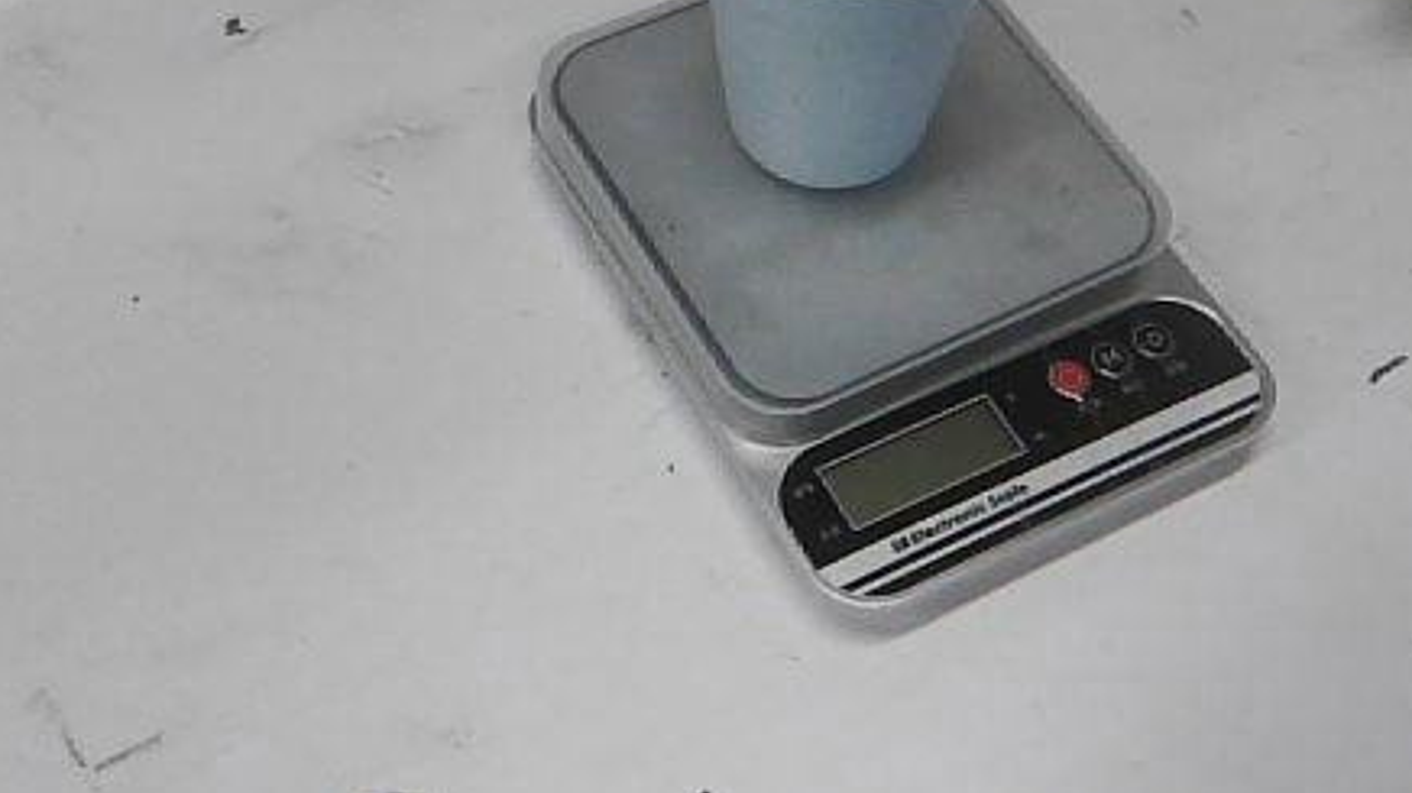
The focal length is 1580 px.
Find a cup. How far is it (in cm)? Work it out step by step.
Position in the image: (811, 14)
Endpoints: (714, 21), (969, 21)
Span in the image = 969 - 714 = 255 px
Physical span ≈ 6.4 cm
Depth = focal length × physical span / span in the image = 1580 × 6.4 / 255 = 39.7 cm
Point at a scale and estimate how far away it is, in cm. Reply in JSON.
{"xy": [963, 364], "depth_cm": 43.1}
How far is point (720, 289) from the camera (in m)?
0.43
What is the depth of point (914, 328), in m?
0.42
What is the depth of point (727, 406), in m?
0.42
